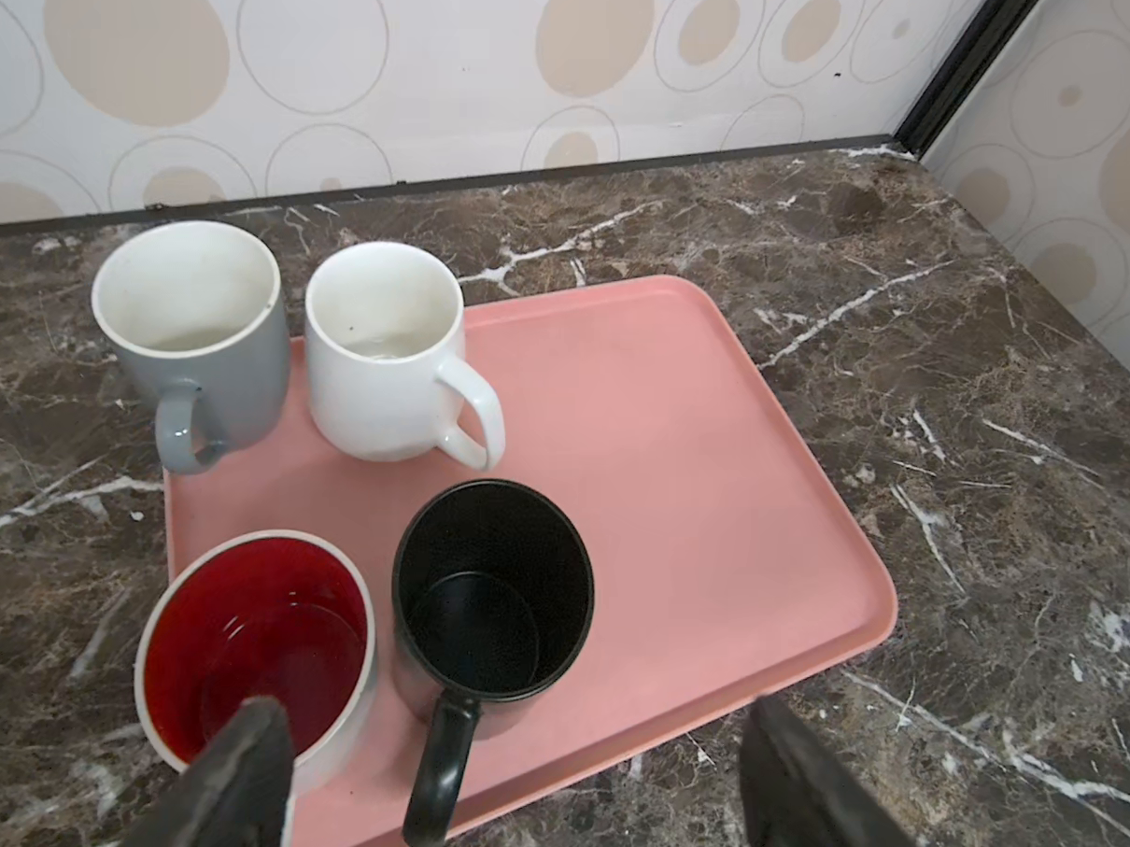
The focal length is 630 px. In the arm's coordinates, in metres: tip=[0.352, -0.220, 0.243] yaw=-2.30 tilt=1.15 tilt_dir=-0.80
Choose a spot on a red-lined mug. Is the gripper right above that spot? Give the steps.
Red-lined mug: at (254, 654)
Where the gripper would land: (433, 845)
Offset right in the picture: about -0.086 m
Offset up in the picture: about 0.074 m
Picture right, in the arm's axes = (cos(yaw), sin(yaw)) = (cos(-2.30), sin(-2.30)) = (-0.666, -0.746)
Picture up, in the arm's axes = (-sin(yaw), cos(yaw)) = (0.746, -0.666)
Move = offset right * picture right + offset up * picture up = -0.086 * (-0.666, -0.746) + 0.074 * (0.746, -0.666) = (0.112, 0.015) m
New position = tip + move = (0.352, -0.220) + (0.112, 0.015) = (0.464, -0.205) m
Distance to move = sqrt(0.112^2 + 0.015^2) = 0.113 m
Lined up (within 0.02 m)? 0.113 >= 0.02, so no
